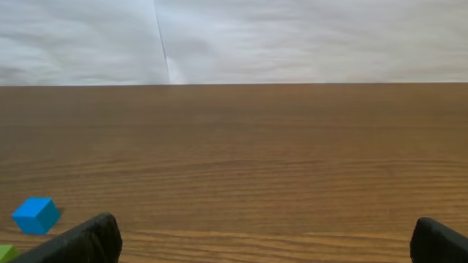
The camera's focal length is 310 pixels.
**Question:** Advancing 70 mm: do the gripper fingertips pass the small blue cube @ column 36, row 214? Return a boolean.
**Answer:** False

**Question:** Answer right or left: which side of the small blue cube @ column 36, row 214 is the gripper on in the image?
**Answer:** Right

